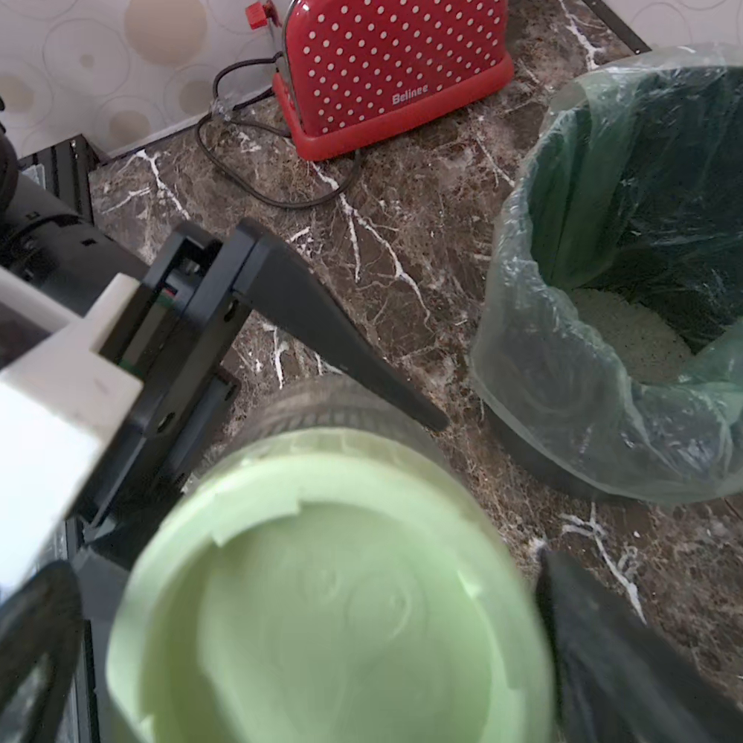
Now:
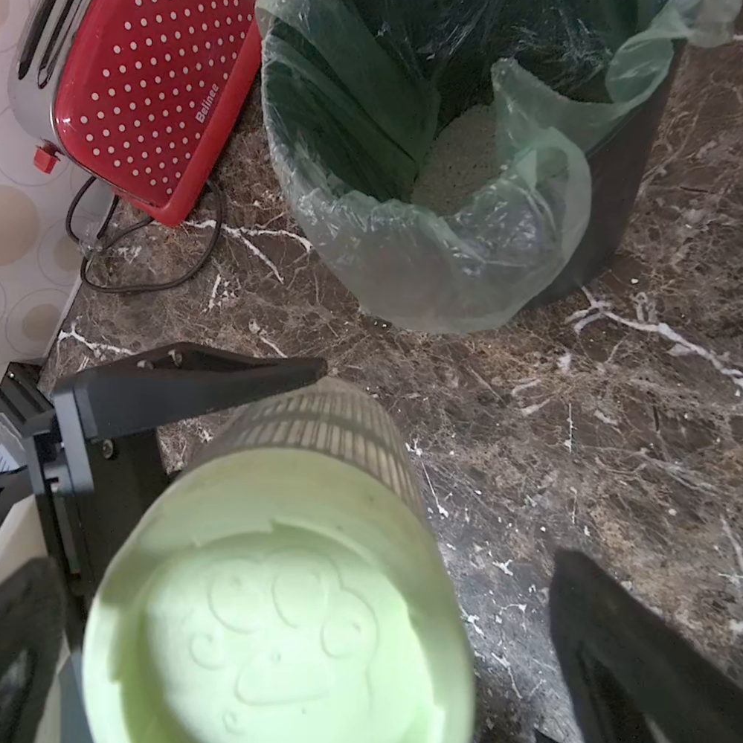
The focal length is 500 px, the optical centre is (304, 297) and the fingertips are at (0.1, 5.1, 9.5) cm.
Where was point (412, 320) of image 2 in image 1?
[510, 419]
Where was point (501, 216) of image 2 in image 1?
[684, 420]
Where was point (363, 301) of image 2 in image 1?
[473, 366]
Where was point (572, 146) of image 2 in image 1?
out of view
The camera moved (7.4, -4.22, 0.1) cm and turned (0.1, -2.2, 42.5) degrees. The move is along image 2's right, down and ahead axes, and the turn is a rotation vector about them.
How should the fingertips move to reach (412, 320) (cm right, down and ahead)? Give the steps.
Match in image 1: (510, 419)
Lens distortion: small
Without the rotation = (510, 419) rotated by (-0.1, 2.2, -42.5) degrees = (561, 241)
Disparity in x = 561 - 412 = 149 px
Pixels from centre = 561 - 304 = 257 px
Depth = (focal length · move right - pixels from centre · move ahead) / disparity = (500 · 7.4 - 257 · 0.1) / 149 = (3700 - 25.7) / 149 = 3674.3 / 149 = 24.7 cm
Right of the camera = (x - centre x) · depth / focal length = (412 - 304) · 24.7 / 500 = 5.3 cm
Down from the camera = (y - centre y) · depth / focal length = (320 - 297) · 24.7 / 500 = 1.1 cm
Offset = (right, down, depth) - fingertips = (5.3, 1.1, 24.7) - (0.1, 5.1, 9.5) = (5.2, -4.0, 15.2) cm
Between the fingers? no
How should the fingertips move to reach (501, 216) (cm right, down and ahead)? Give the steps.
Match in image 1: (684, 420)
Lens distortion: small
Without the rotation = (684, 420) rotated by (-0.1, 2.2, -42.5) degrees = (697, 120)
Disparity in x = 697 - 501 = 196 px
Pixels from centre = 697 - 304 = 393 px
Depth = (focal length · move right - pixels from centre · move ahead) / disparity = (500 · 7.4 - 393 · 0.1) / 196 = (3700 - 39.3) / 196 = 3660.7 / 196 = 18.7 cm
Right of the camera ≈ 7.4 cm
Down from the camera ≈ -2.8 cm
Offset = (right, down, depth) - fingertips = (7.4, -2.8, 18.7) - (0.1, 5.1, 9.5) = (7.3, -7.9, 9.2) cm
Between the fingers? no
